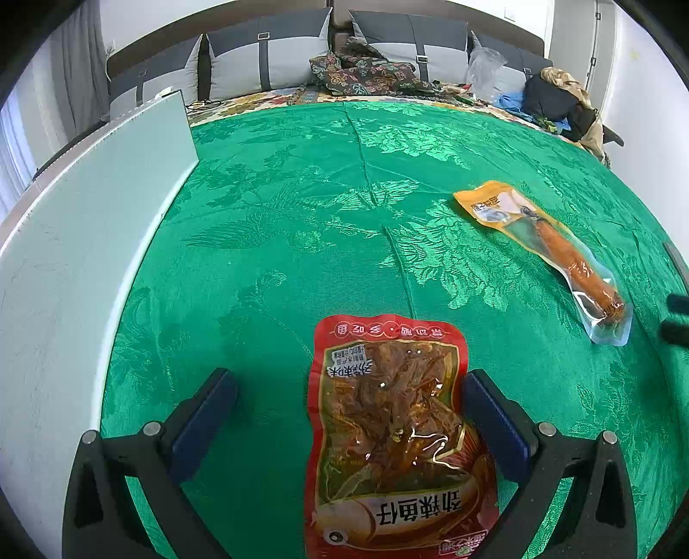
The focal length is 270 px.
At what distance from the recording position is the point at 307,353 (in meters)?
0.125

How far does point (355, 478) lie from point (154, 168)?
289mm

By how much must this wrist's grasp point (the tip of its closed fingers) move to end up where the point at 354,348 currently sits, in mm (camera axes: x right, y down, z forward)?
(3, -9, -5)

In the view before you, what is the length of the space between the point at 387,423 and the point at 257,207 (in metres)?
0.181

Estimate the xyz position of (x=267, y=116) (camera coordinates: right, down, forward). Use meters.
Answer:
(-0.136, -0.302, 0.362)

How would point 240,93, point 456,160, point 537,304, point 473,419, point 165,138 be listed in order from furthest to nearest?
point 240,93 > point 456,160 > point 165,138 > point 537,304 > point 473,419

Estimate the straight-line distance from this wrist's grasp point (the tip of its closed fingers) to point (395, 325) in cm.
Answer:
3.1

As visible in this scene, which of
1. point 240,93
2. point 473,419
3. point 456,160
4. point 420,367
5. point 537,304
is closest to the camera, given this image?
point 473,419

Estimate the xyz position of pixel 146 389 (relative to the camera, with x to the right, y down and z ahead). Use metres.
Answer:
(-0.111, 0.052, 0.109)

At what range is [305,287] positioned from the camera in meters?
0.149

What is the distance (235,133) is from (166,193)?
17.8cm

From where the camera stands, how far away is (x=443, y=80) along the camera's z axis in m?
0.851

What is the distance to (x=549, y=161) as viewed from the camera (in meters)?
0.304

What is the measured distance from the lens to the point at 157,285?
0.495ft

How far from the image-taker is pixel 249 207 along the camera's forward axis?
19.7 centimetres

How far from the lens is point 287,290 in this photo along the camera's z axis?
0.486ft

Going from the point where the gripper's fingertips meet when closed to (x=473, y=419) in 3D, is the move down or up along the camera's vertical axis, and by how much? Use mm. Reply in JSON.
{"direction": "down", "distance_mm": 19}

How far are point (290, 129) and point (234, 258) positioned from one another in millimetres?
250

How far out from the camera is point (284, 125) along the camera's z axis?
0.323m

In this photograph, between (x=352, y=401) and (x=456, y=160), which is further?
(x=456, y=160)

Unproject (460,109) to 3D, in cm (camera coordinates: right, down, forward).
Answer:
(38.9, -63.7, 68.8)

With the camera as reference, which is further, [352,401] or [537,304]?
[537,304]

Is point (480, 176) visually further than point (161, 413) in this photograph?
Yes

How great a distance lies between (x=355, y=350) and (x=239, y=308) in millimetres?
68

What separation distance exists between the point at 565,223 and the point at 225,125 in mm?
513

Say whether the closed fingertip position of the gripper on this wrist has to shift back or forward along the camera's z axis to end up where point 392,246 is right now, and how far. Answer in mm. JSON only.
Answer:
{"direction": "forward", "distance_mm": 38}

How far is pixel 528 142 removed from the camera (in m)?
0.350
